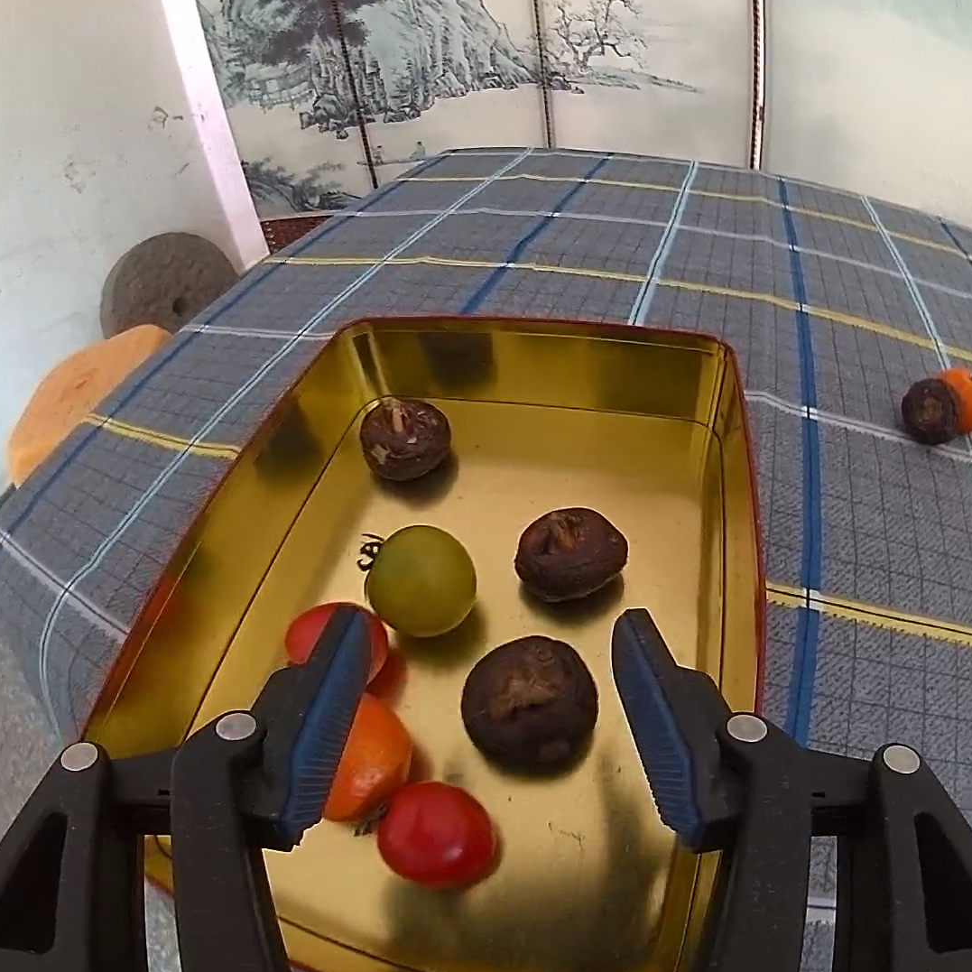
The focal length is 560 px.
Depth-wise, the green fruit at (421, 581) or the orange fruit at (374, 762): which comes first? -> The orange fruit.
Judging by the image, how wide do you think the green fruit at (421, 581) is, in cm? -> 4cm.
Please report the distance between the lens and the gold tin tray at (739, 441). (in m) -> 0.18m.
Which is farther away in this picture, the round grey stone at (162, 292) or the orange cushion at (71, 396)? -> The round grey stone.
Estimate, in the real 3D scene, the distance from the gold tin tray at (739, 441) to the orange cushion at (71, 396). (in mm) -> 880mm.
